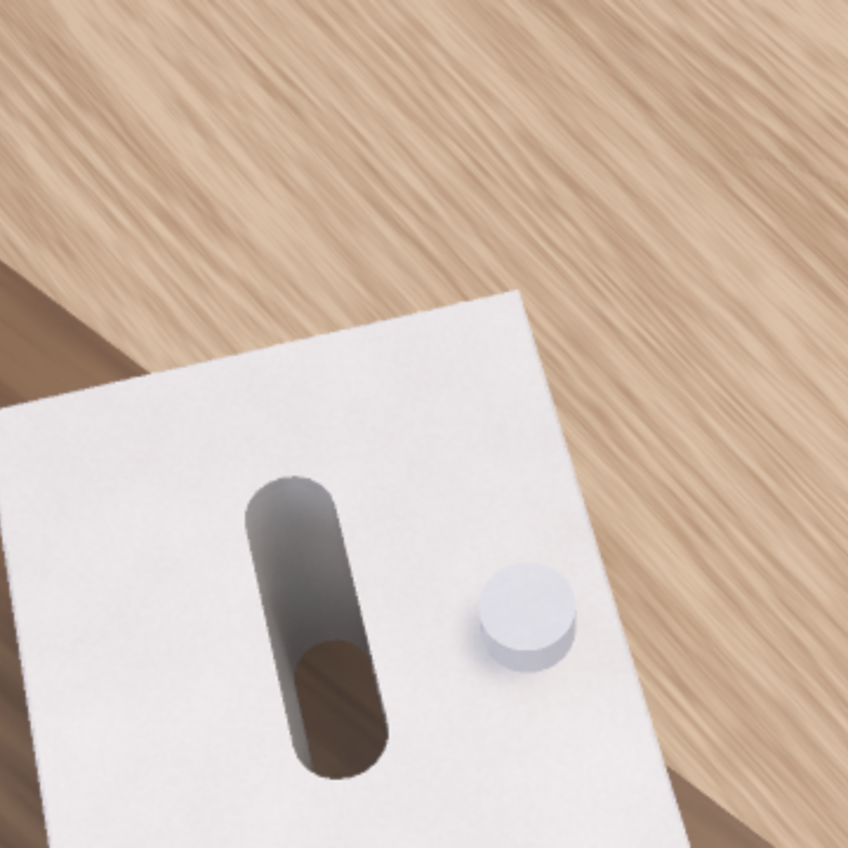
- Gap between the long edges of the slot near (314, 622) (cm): 1.2
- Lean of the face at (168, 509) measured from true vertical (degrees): 90
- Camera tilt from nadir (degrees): 30
